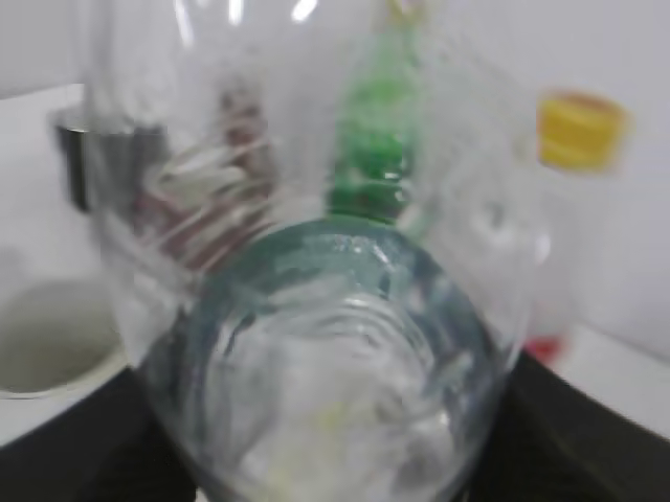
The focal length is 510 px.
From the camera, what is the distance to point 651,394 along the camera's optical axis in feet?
1.126

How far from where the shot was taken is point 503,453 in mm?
76

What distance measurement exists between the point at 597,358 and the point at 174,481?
0.363m

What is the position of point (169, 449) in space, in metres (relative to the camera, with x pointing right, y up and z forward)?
(-0.025, -0.032, 0.077)

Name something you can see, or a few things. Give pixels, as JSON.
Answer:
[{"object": "bottle", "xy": [314, 313]}]

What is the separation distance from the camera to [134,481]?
0.207 feet

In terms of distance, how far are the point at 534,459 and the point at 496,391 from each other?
0.017m

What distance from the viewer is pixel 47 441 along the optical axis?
68mm

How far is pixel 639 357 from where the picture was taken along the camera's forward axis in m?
0.372

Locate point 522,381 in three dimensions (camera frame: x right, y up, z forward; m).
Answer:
(0.030, -0.024, 0.083)

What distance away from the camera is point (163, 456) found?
0.244 feet

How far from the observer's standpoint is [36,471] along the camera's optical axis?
0.060 meters

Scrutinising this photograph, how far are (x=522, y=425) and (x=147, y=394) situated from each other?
5.6 centimetres

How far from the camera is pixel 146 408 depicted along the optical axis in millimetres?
76

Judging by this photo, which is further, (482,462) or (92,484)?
(482,462)
